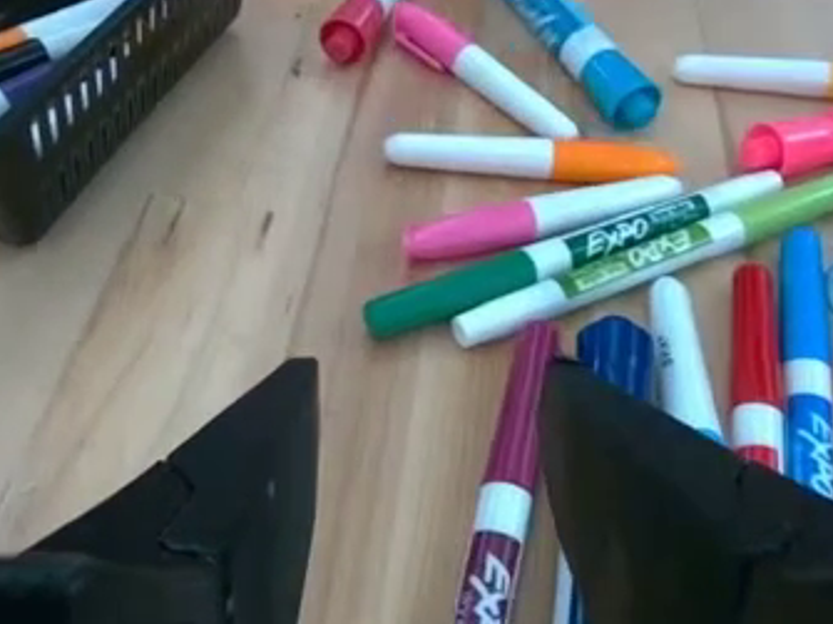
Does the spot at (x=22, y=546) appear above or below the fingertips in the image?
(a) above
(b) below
b
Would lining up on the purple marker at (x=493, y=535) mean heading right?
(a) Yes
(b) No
a
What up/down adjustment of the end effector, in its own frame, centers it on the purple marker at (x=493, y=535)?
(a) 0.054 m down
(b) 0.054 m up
a
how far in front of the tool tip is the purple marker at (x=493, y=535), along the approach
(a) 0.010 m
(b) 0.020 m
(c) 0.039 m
c
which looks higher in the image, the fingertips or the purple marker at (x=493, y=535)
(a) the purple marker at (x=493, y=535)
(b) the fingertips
b
